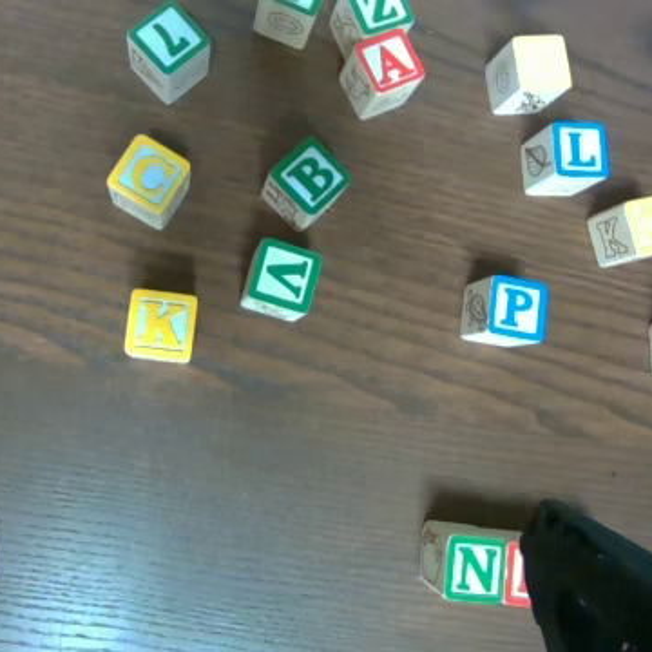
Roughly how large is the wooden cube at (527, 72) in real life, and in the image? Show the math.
True size ≈ 4.1 cm
Edge pixels: (524, 36), (532, 113)
Size in pixels = √((532 - 524)² + (113 - 36)²) = 77 px
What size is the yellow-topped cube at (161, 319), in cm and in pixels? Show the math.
True size ≈ 3.0 cm
Edge pixels: (157, 359), (165, 292)
Size in pixels = √((165 - 157)² + (359 - 292)²) = 67 px
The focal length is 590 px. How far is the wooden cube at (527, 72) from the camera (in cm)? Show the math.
Depth = focal length × true size / size in pixels = 590 × 4.1 / 77 = 31.4 cm
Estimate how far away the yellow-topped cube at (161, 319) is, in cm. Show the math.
Depth = focal length × true size / size in pixels = 590 × 3.0 / 67 = 26.4 cm
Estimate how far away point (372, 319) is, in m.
0.31
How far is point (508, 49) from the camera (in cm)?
31.3
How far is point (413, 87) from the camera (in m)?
0.31
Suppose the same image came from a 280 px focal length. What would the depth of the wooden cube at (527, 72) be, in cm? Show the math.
Depth = focal length × true size / size in pixels = 280 × 4.1 / 77 = 14.9 cm
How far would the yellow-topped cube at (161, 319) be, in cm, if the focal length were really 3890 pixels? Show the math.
Depth = focal length × true size / size in pixels = 3890 × 3.0 / 67 = 174.2 cm
